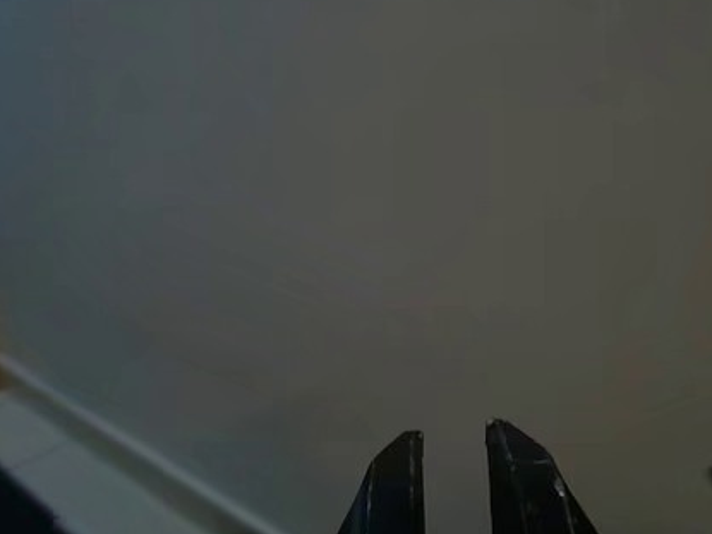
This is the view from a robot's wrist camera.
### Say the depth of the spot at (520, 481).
Roughly 8.8 cm.

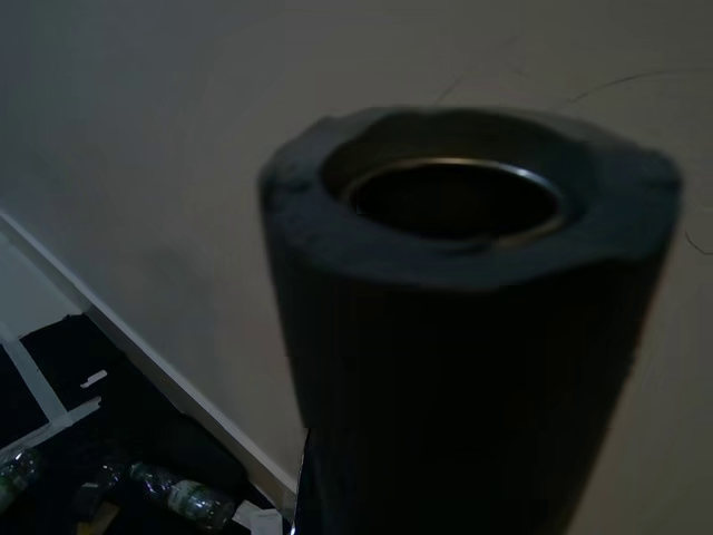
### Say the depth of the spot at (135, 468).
Roughly 74.8 cm.

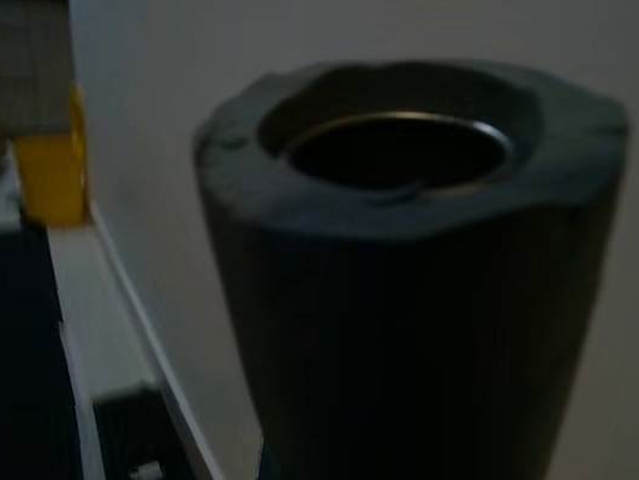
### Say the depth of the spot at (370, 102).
Roughly 9.1 cm.

